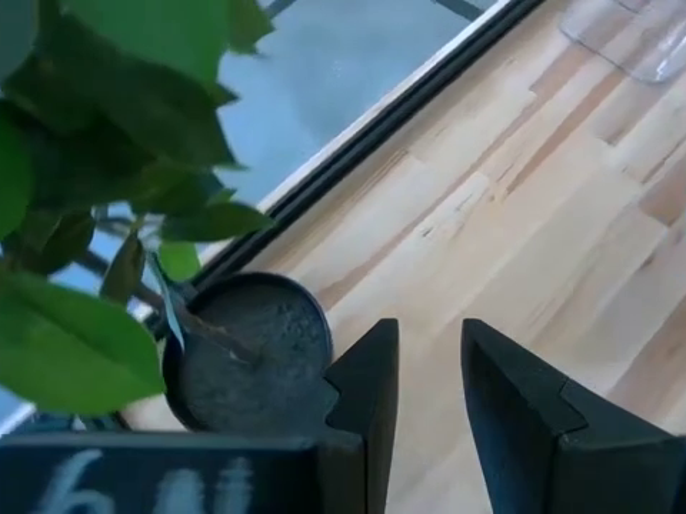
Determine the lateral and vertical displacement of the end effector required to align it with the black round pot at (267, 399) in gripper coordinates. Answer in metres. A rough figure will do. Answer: left by 0.10 / down by 0.14
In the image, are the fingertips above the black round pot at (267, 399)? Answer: yes
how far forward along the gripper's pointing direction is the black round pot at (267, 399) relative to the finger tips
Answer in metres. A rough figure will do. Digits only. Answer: 0.17
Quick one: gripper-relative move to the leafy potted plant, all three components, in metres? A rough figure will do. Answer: left by 0.07 / up by 0.05 / forward by 0.00
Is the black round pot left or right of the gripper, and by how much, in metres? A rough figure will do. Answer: left by 0.10
